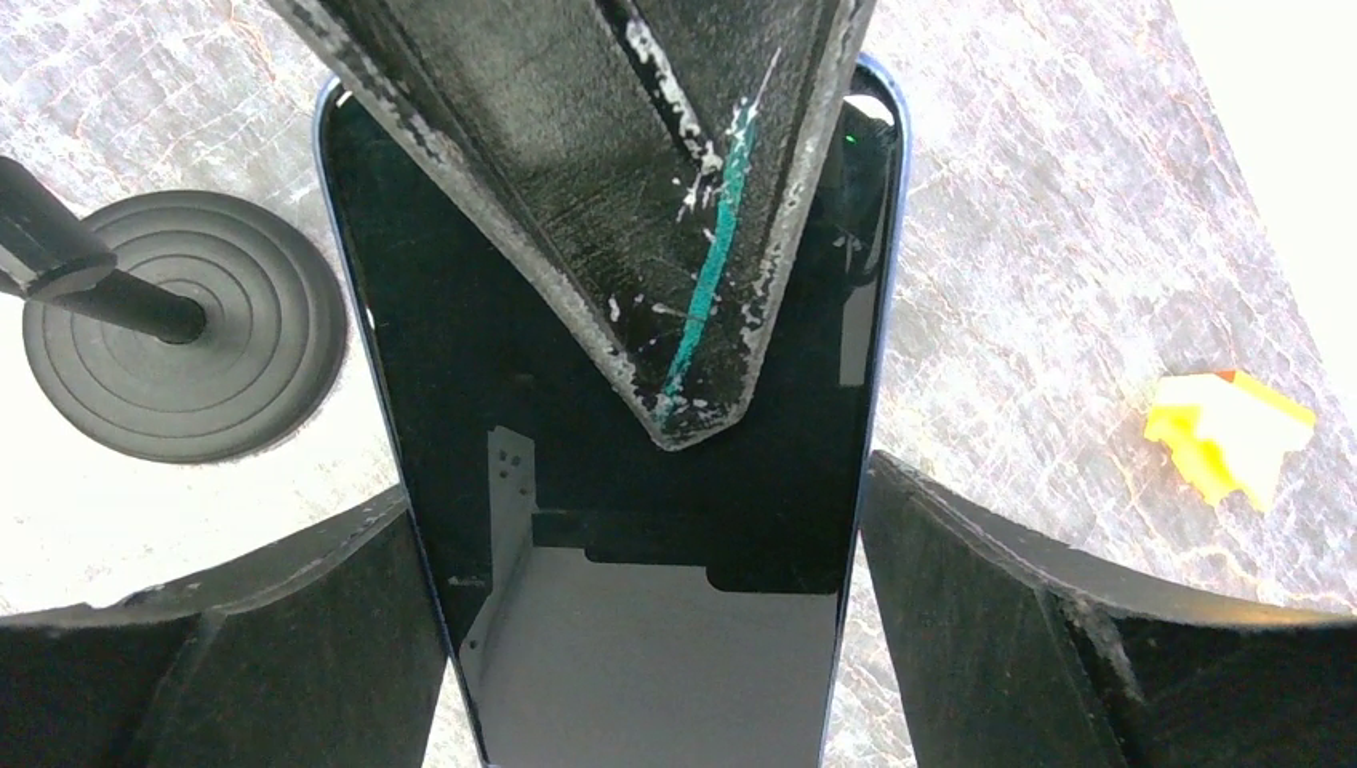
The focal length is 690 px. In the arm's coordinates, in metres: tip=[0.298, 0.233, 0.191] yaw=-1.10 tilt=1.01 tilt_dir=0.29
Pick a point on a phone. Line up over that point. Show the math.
Phone: pixel (637, 564)
Going straight down, the gripper lands at: (667, 464)
Gap right in the picture ≈ -0.014 m
Gap up in the picture ≈ -0.016 m
Picture right, in the arm's axes = (cos(yaw), sin(yaw)) = (cos(-1.10), sin(-1.10)) = (0.454, -0.891)
Picture up, in the arm's axes = (-sin(yaw), cos(yaw)) = (0.891, 0.454)
Move = gap right × picture right + gap up × picture up = -0.014 × (0.454, -0.891) + (-0.016) × (0.891, 0.454) = (-0.021, 0.005) m
Target = tip + move = (0.298, 0.233) + (-0.021, 0.005) = (0.277, 0.238) m
Distance to move = √((-0.021)² + 0.005²) = 0.022 m
Already lined up (within 0.02 m)? 0.022 ≥ 0.02, so no
